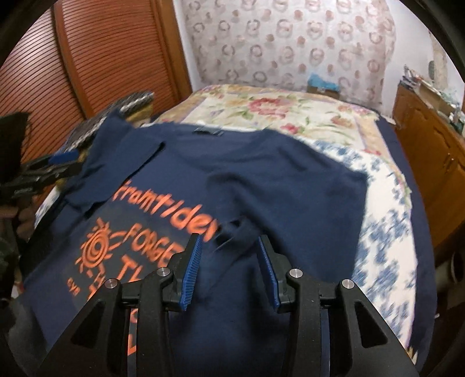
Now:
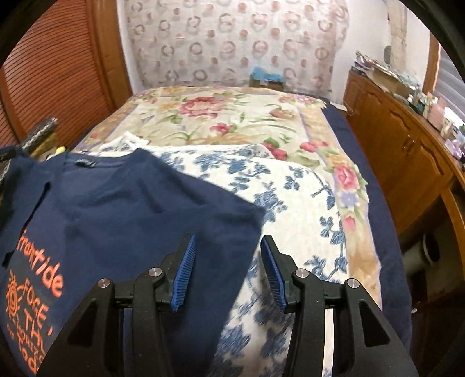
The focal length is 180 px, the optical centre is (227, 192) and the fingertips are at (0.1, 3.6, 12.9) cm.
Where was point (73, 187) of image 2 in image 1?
[197, 148]
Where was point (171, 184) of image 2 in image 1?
[307, 154]
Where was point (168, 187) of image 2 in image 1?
[306, 155]
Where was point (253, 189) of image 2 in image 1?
[355, 166]
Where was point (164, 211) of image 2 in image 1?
[307, 170]
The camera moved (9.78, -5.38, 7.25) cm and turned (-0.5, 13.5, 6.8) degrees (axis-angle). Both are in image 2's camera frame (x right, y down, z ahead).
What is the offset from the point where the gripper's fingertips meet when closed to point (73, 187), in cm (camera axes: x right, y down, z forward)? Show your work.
Match in image 1: (197, 148)
Lens distortion: too large to triangulate
Depth by eye ≈ 17.5 cm
Right of the camera ≈ -20.8 cm
Down from the camera ≈ -0.7 cm
Offset = (right, down, depth) - fingertips = (-20.8, -0.7, 17.5) - (0.1, 3.6, 12.9) = (-20.9, -4.3, 4.6) cm
Is that point where the fingertips would close? no
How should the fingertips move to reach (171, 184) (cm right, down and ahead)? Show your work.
Match in image 1: (307, 154)
Lens distortion: too large to triangulate
Depth by eye ≈ 16.4 cm
Right of the camera ≈ -5.3 cm
Down from the camera ≈ -0.7 cm
Offset = (right, down, depth) - fingertips = (-5.3, -0.7, 16.4) - (0.1, 3.6, 12.9) = (-5.4, -4.3, 3.5) cm
Is that point where the fingertips would close? no
